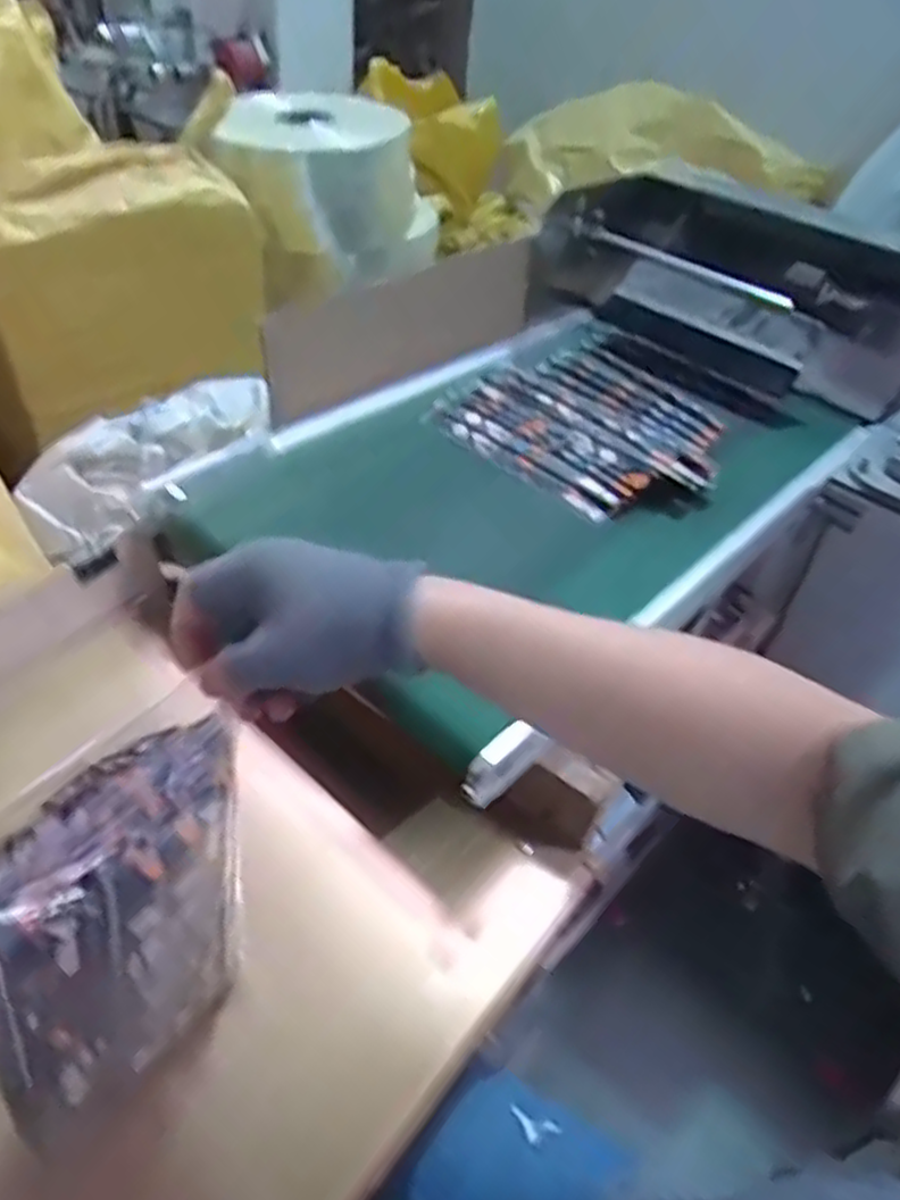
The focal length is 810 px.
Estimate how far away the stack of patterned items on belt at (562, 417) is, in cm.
90.4
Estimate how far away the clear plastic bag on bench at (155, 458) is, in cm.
113.7
